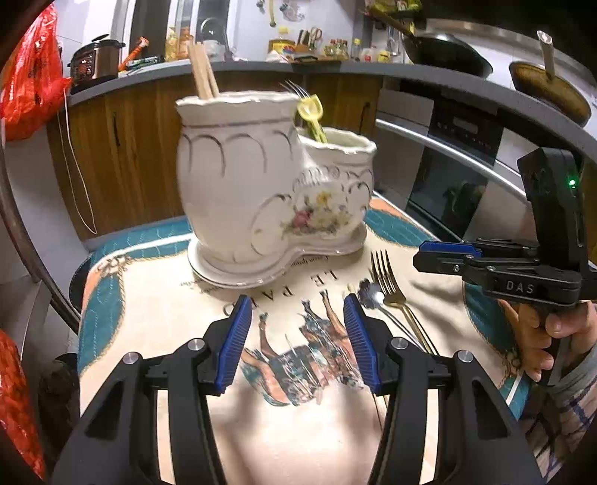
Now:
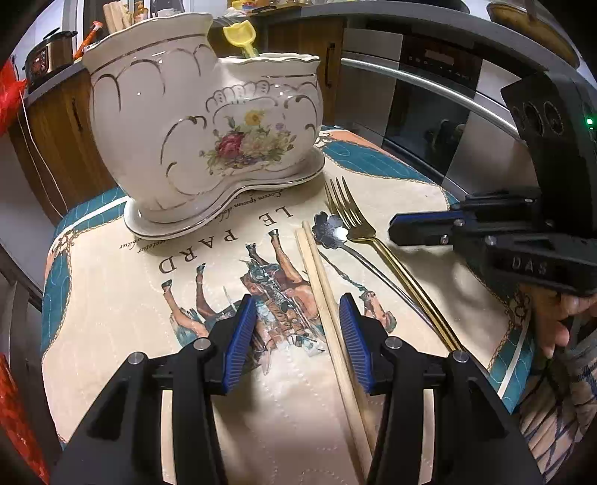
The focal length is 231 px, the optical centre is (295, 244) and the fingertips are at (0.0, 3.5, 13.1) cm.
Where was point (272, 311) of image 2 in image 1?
[325, 357]
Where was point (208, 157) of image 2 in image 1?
[284, 227]
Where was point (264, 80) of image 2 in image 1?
[335, 166]
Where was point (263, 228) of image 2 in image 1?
[315, 287]
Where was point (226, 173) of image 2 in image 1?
[291, 238]
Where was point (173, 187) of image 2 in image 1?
[252, 247]
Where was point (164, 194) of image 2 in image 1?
[243, 251]
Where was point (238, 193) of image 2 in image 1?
[297, 255]
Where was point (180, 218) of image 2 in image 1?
[246, 270]
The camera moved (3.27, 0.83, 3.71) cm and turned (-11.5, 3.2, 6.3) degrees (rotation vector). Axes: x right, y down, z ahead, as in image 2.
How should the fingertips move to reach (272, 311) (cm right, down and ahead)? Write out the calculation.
In image 1: (325, 357)
Lens distortion: too large to triangulate
Depth ≈ 12.8 cm
Right of the camera = (x - centre x) * depth / focal length = (272 - 295) * 12.8 / 231 = -1.3 cm
Down from the camera = (y - centre y) * depth / focal length = (311 - 244) * 12.8 / 231 = 3.7 cm
Offset = (right, down, depth) - fingertips = (-1.3, 3.7, 12.8) - (0.0, 3.5, 13.1) = (-1.3, 0.2, -0.3) cm
Between the fingers? yes
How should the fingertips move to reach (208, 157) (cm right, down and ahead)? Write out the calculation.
In image 1: (284, 227)
Lens distortion: too large to triangulate
Depth ≈ 12.7 cm
Right of the camera ≈ -5.4 cm
Down from the camera ≈ -5.3 cm
Offset = (right, down, depth) - fingertips = (-5.4, -5.3, 12.7) - (0.0, 3.5, 13.1) = (-5.4, -8.8, -0.4) cm
Between the fingers? no
